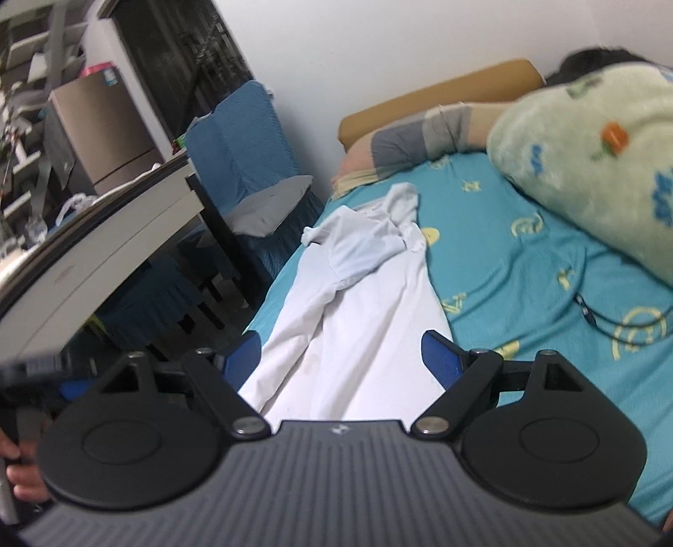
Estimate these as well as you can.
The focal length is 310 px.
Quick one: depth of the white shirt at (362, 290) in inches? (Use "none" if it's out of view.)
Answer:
The white shirt at (362, 290) lies at roughly 18.5 in from the camera.
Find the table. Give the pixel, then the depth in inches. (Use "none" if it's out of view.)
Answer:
(105, 236), 25.0 in
